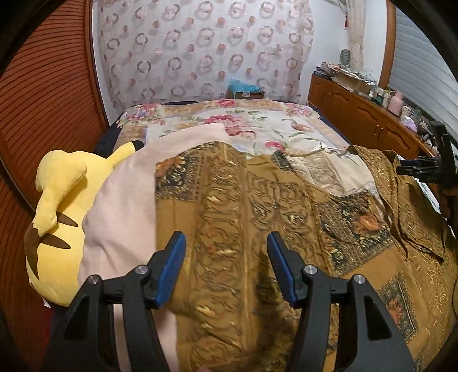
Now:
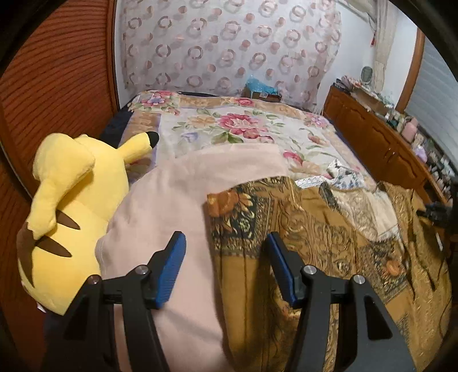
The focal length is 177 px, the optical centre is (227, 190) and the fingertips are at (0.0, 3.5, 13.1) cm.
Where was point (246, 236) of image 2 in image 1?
[176, 184]
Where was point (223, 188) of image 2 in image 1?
[167, 157]
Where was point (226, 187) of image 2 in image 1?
[169, 156]
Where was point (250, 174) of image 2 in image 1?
[189, 146]
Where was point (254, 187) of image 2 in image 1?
[189, 152]
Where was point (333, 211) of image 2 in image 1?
[287, 172]
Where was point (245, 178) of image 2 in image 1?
[185, 149]
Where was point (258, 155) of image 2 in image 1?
[200, 131]
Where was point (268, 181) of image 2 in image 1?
[201, 146]
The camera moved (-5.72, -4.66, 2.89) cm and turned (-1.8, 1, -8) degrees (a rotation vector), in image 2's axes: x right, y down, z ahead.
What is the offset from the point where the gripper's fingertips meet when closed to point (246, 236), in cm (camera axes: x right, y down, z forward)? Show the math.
Match in image 1: (176, 184)
Lens distortion: small
Without the rotation = (176, 184) rotated by (1.8, -1, 8) degrees = (174, 171)
Parallax in x = 174 - 246 = -72 px
Pixels from centre = 174 - 227 = -53 px
Depth = (focal length * move right - pixels from centre * move ahead) / parallax = (177 * (-5.72) - (-53) * 2.89) / (-72) = (-1012.44 - (-153.17)) / (-72) = -859.27 / (-72) = 11.9 cm
Right of the camera = (x - centre x) * depth / focal length = (246 - 227) * 11.9 / 177 = 1.3 cm
Down from the camera = (y - centre y) * depth / focal length = (236 - 190) * 11.9 / 177 = 3.1 cm
From the fingertips = (right, down, depth) - fingertips = (1.3, 3.1, 11.9) - (0.0, 3.5, 13.1) = (1.3, -0.4, -1.2) cm
If I closed now, would that point be between the fingertips? yes
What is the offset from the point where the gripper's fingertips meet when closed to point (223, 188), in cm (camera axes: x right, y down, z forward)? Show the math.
Match in image 1: (167, 157)
Lens distortion: too large to triangulate
Estimated depth ~ 15.0 cm
Right of the camera = (x - centre x) * depth / focal length = (223 - 227) * 15.0 / 177 = -0.3 cm
Down from the camera = (y - centre y) * depth / focal length = (188 - 190) * 15.0 / 177 = -0.2 cm
From the fingertips = (right, down, depth) - fingertips = (-0.3, -0.2, 15.0) - (0.0, 3.5, 13.1) = (-0.3, -3.7, 1.9) cm
If I closed now, would that point be between the fingertips? no
